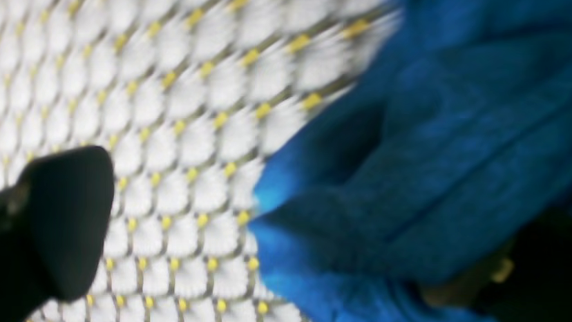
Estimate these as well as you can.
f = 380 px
Operator: Range to the spot at (273, 65)?
(A) 0.183 metres
(B) 0.292 metres
Robot: (A) 0.183 metres
Operator: The spot at (234, 32) — depth?
(A) 0.187 metres
(B) 0.128 metres
Robot: (A) 0.187 metres
Operator: What's the camera depth reading for the spot at (206, 237)?
(A) 0.424 metres
(B) 0.209 metres
Robot: (B) 0.209 metres
